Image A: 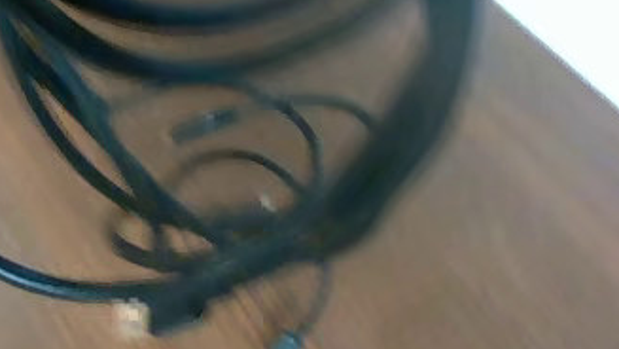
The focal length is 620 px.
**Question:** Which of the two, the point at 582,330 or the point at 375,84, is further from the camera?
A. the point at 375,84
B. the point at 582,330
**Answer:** A

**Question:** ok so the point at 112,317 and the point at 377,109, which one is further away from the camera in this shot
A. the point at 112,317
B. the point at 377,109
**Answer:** B

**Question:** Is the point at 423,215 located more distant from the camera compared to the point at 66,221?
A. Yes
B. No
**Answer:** A

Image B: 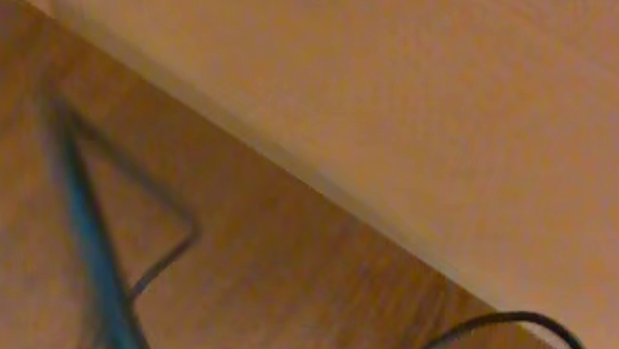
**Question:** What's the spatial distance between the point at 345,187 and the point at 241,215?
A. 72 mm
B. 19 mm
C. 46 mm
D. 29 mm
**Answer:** A

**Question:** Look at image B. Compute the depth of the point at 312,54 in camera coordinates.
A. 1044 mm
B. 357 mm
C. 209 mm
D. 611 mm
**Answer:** B

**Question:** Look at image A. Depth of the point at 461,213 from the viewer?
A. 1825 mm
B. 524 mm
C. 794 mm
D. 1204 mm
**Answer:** B

